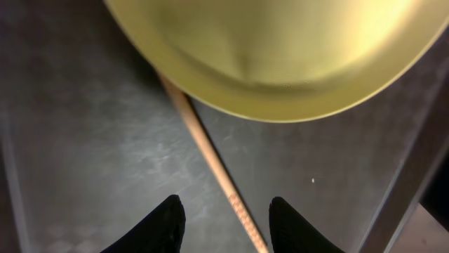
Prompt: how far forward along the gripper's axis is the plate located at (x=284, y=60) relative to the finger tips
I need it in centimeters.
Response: around 6.8 cm

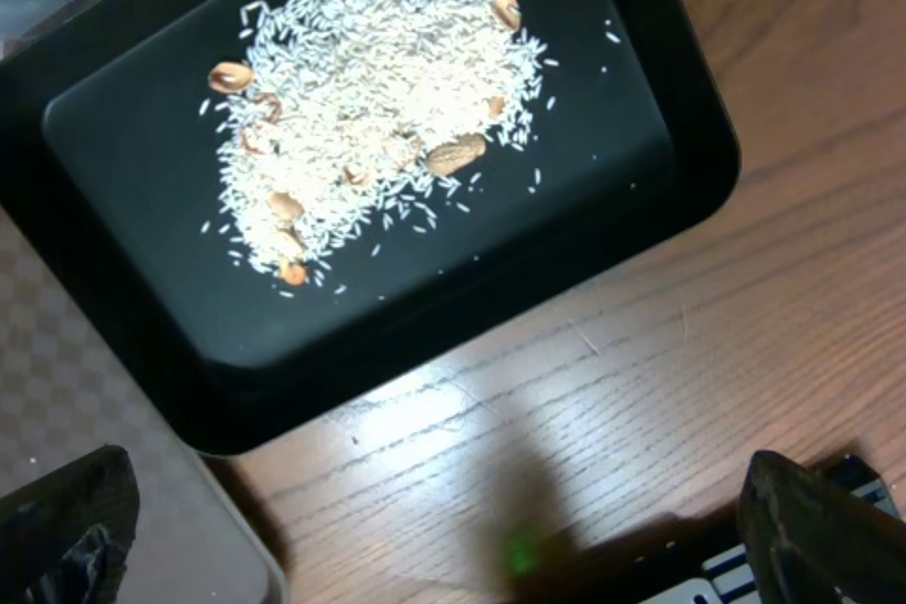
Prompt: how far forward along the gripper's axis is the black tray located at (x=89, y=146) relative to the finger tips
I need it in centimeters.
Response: around 20.4 cm

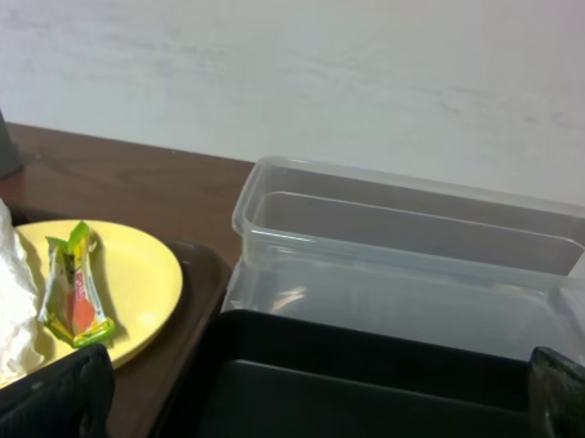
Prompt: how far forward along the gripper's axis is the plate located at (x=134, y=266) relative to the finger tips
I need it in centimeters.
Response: around 24.5 cm

